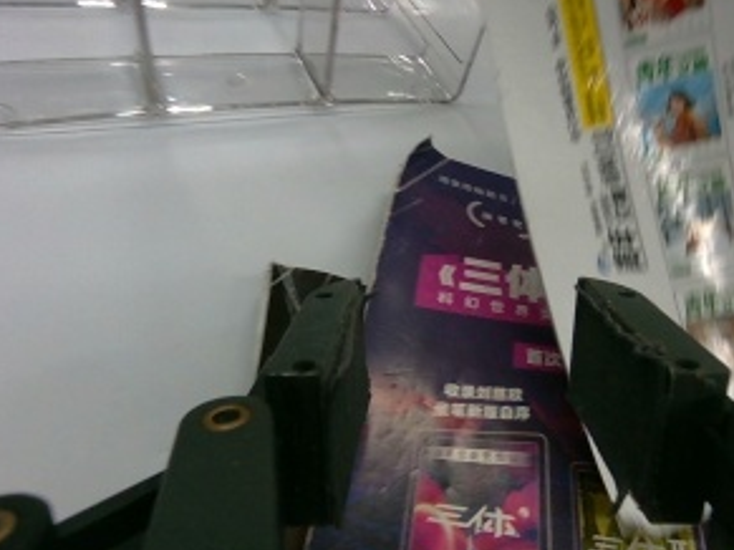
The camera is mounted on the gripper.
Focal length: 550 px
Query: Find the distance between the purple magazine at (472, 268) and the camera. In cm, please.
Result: roughly 20.2 centimetres
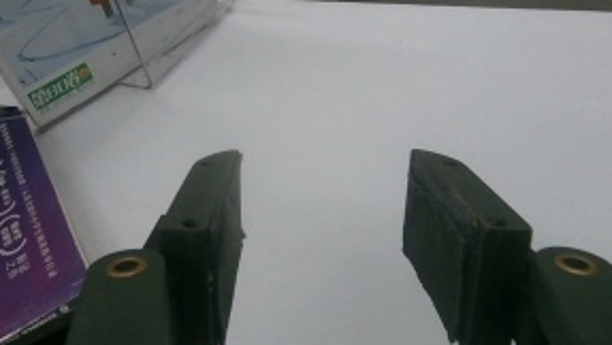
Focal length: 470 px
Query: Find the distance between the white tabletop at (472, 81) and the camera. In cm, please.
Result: roughly 30.2 centimetres
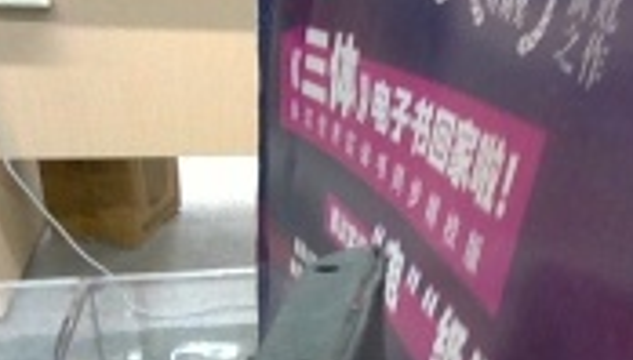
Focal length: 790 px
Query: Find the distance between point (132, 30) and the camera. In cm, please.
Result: roughly 138.2 centimetres
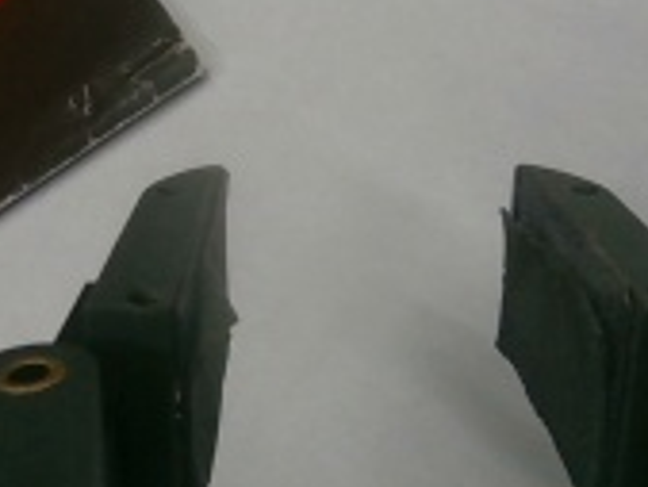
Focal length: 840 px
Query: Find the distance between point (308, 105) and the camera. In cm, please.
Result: roughly 17.1 centimetres
